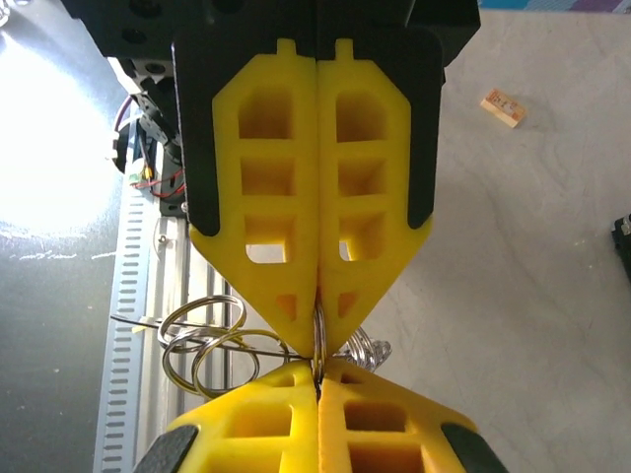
Operator: Range to the spot at 358,392?
Robot: 7.4 centimeters
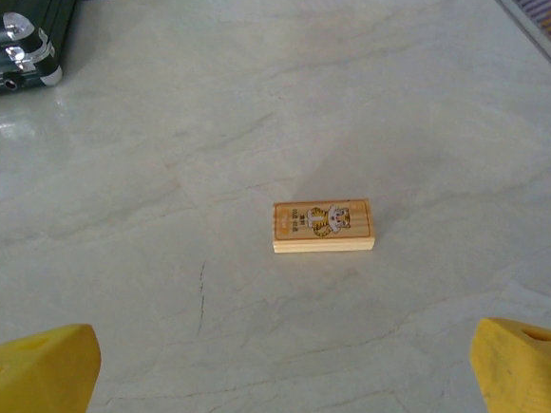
Operator: Range to the spot at 151,303?
Robot: 22.1 centimeters
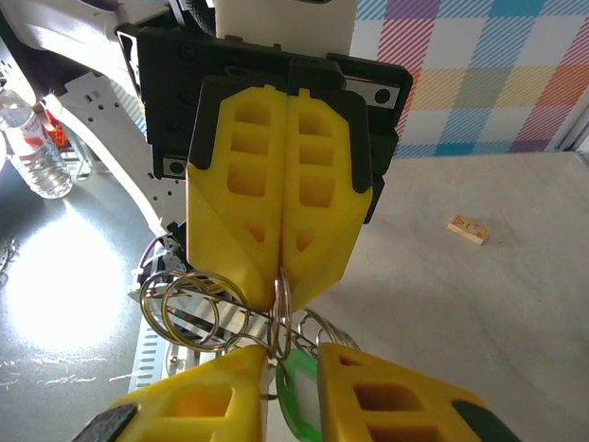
Operator: Range to the spot at 541,262?
Robot: 60.8 centimeters
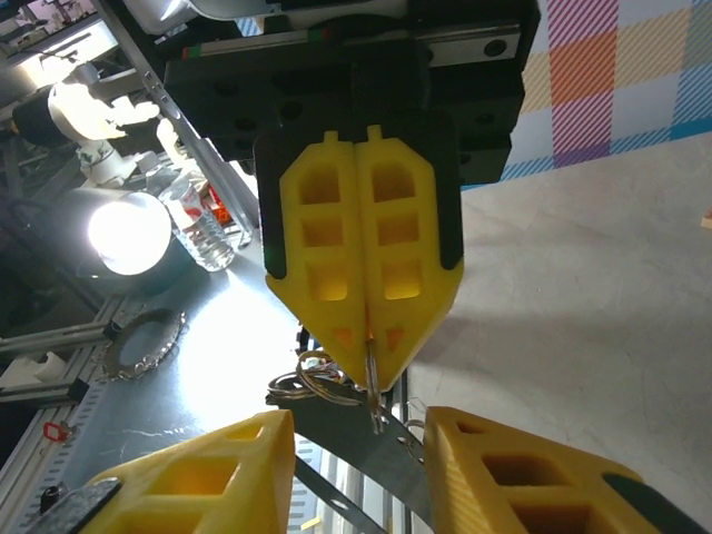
Operator: Range to the spot at 419,392?
Robot: 48.8 centimeters
